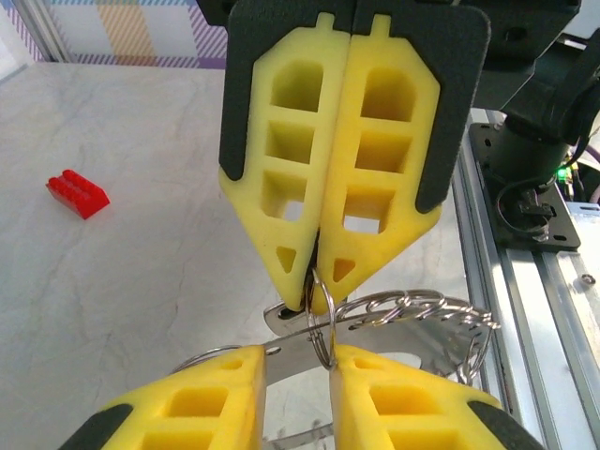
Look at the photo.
How far off is the red block from whoever took this picture?
Answer:
0.381 m
To pick up the red block, how wide is it across?
Answer:
0.033 m
